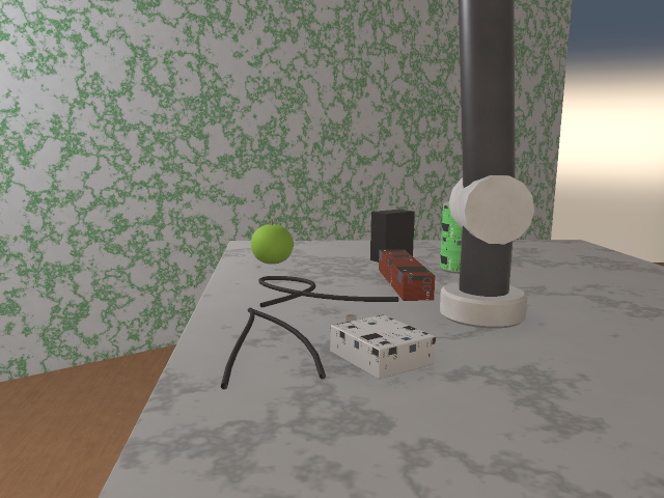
What is the depth value of the box located at <407, 275>?
(A) 791 millimeters
(B) 1190 millimeters
A

Which sits further from the lens, the spot at <115, 454> or the spot at <518, 194>?
(A) the spot at <518, 194>
(B) the spot at <115, 454>
B

Estimate the distance that separates the box located at <407, 275> and the spot at <115, 454>.
(A) 6230 millimeters
(B) 1758 millimeters
(C) 3310 millimeters
B

